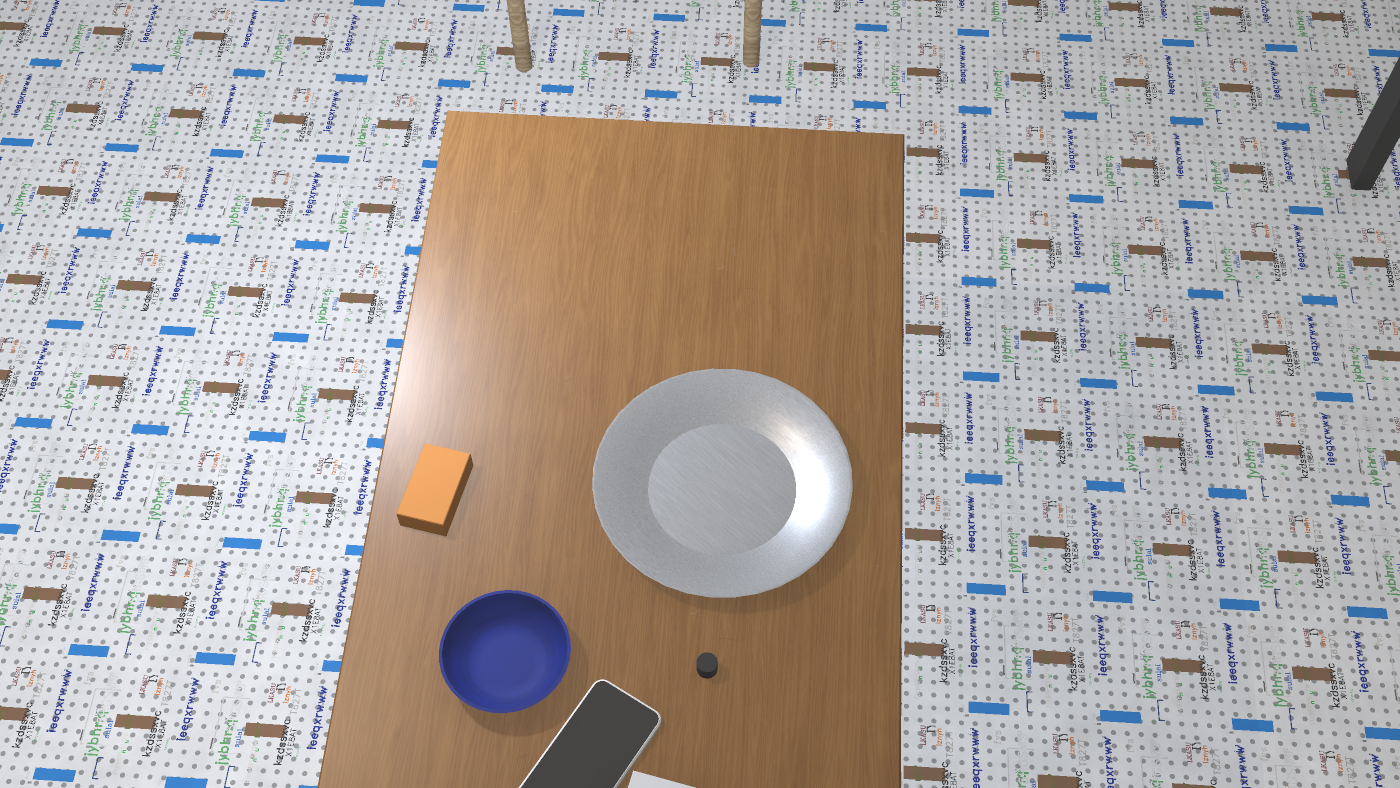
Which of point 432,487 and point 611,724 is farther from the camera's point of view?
point 432,487

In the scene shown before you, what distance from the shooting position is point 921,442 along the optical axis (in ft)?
7.905

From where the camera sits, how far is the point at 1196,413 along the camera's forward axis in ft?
7.987

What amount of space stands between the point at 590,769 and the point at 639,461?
0.314 metres

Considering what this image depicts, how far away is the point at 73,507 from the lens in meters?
2.355

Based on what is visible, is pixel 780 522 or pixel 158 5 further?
pixel 158 5

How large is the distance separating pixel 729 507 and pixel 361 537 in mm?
877

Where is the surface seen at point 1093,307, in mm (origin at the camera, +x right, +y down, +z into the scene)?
(598, -131, 2532)

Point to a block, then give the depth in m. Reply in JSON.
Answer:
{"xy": [435, 489], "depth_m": 1.603}

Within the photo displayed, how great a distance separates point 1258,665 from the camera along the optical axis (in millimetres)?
2230

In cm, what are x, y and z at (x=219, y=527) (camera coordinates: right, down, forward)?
(-67.4, 18.7, 233.9)

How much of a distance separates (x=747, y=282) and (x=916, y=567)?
2.291ft

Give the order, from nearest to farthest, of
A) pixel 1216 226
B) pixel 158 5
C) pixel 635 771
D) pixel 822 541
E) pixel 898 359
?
pixel 635 771 → pixel 822 541 → pixel 898 359 → pixel 1216 226 → pixel 158 5

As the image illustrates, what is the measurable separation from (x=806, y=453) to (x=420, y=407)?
0.391 meters

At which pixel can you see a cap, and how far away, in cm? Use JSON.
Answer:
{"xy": [707, 665], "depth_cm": 151.9}

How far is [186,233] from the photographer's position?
2.607 metres

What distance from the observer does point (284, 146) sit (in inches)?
106.21

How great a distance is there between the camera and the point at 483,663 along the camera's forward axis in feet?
5.028

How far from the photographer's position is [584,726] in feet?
4.910
